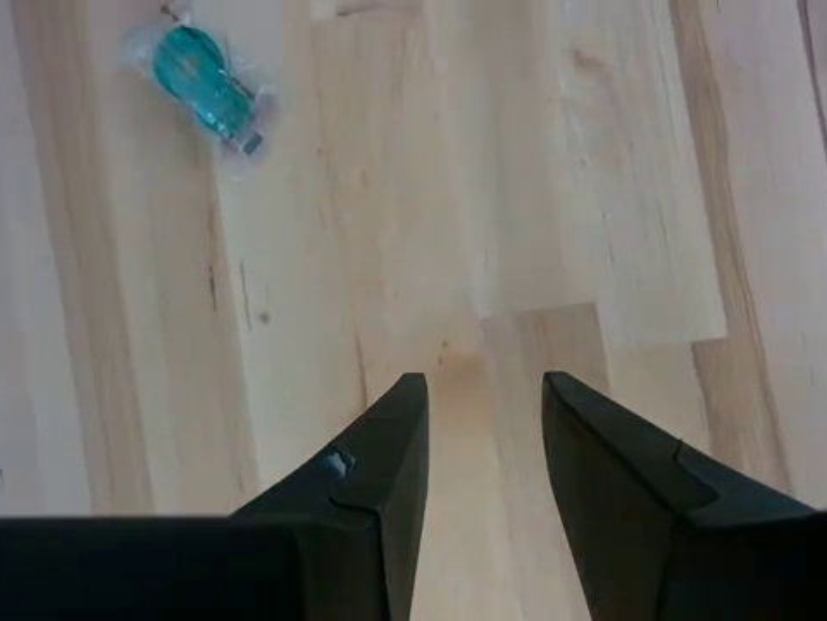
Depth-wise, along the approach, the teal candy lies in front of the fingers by 0.125 m.
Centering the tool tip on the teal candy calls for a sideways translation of 0.102 m to the left.
